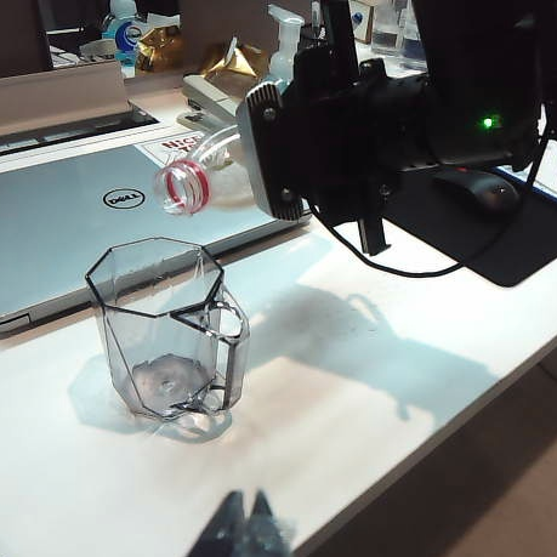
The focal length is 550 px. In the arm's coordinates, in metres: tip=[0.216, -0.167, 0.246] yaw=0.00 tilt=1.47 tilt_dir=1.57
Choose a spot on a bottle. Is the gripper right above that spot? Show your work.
Bottle: at (199, 182)
Spot straight below the gripper: below the picture
Gap right in the picture: about -0.055 m
Gap up in the picture: about 0.260 m
Picture right, in the arm's axes = (cos(yaw), sin(yaw)) = (cos(0.00), sin(0.00)) = (1.000, 0.000)
Picture up, in the arm's axes = (-sin(yaw), cos(yaw)) = (0.000, 1.000)
Move = gap right * picture right + gap up * picture up = -0.055 * (1.000, 0.000) + 0.260 * (0.000, 1.000) = (-0.055, 0.260) m
New position = tip + move = (0.216, -0.167) + (-0.055, 0.260) = (0.161, 0.093) m
Length of the move = sqrt((-0.055)^2 + 0.260^2) = 0.266 m
Lined up (within 0.02 m)? 0.266 >= 0.02, so no
